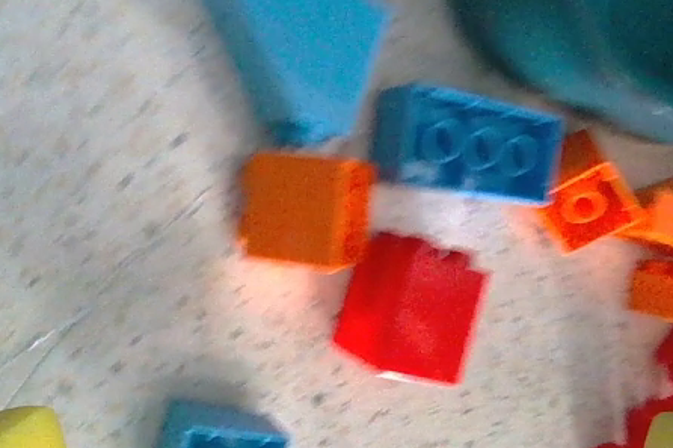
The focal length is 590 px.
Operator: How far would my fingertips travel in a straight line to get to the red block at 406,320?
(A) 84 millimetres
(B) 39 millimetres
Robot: (A)
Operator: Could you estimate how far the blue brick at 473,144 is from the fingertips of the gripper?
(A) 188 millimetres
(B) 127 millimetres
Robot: (B)
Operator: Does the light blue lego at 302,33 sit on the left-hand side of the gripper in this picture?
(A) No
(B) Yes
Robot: (B)
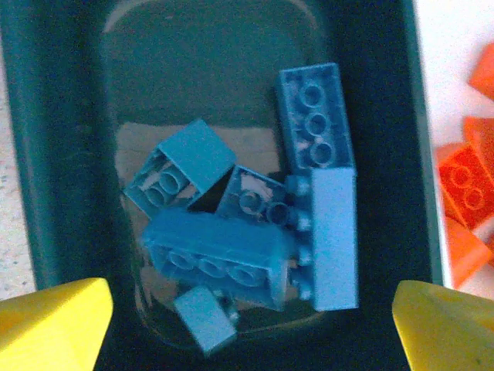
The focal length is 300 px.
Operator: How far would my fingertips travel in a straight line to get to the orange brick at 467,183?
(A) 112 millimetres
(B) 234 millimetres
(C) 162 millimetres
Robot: (C)
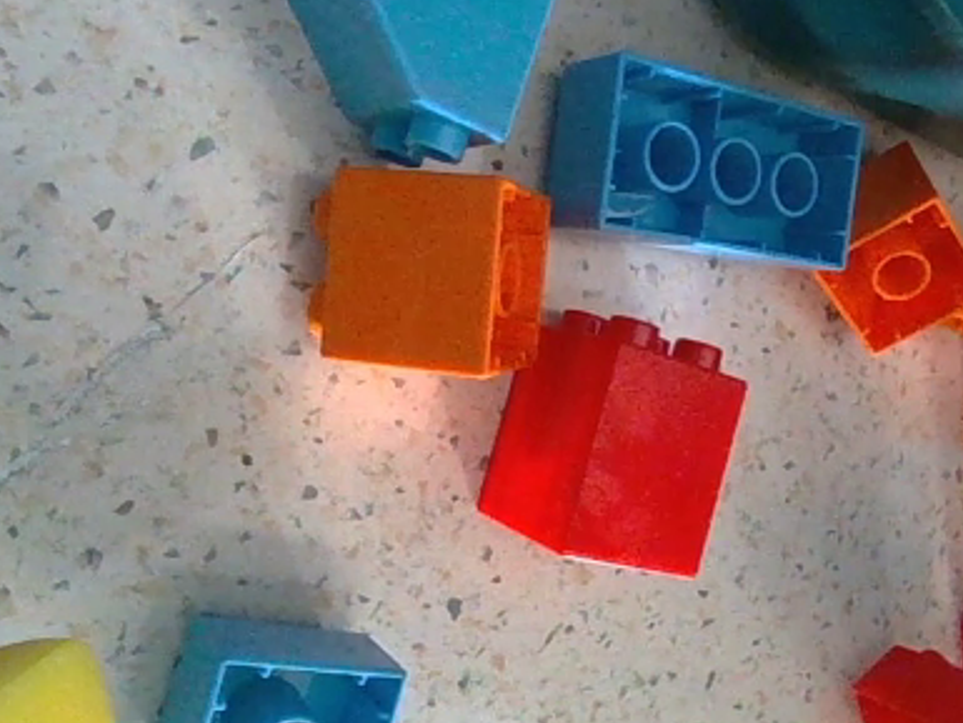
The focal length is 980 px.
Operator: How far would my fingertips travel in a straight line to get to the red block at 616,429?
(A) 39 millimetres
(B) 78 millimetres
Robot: (B)
